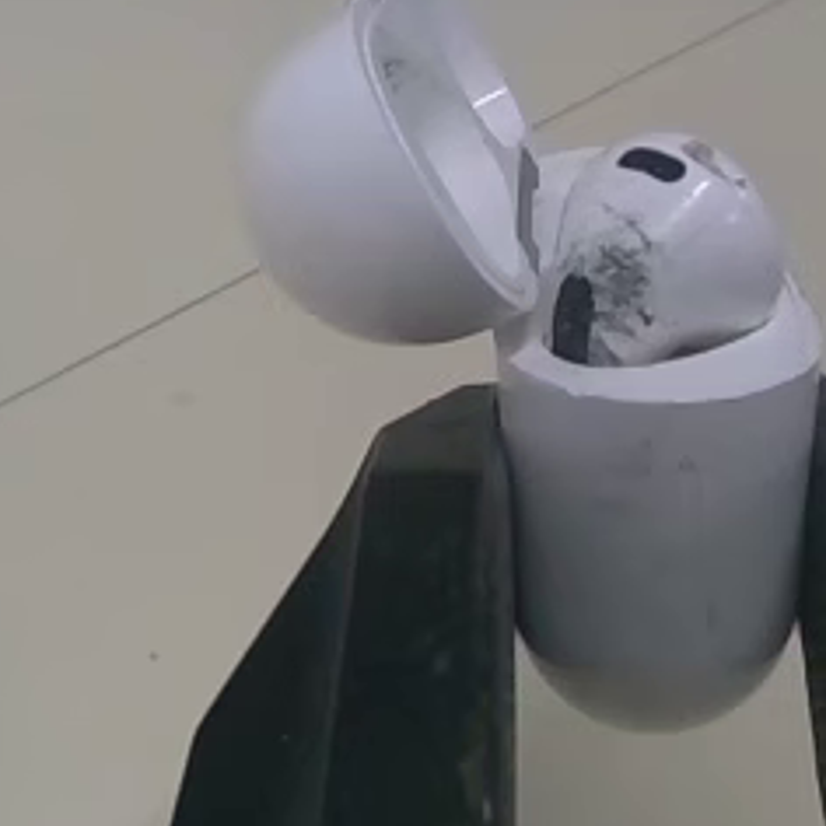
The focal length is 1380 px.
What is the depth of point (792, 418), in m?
0.079
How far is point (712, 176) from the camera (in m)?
0.079
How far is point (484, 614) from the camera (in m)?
0.067
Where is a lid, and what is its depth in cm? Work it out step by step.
Position in the image: (386, 166)
Opposite edges: (315, 34), (466, 335)
Size in pixels = √((466 − 315)² + (335 − 34)²) = 337 px
Actual size ≈ 1.9 cm
Distance from the camera = focal length × actual size ÷ size in pixels = 1380 × 1.9 ÷ 337 = 7.8 cm
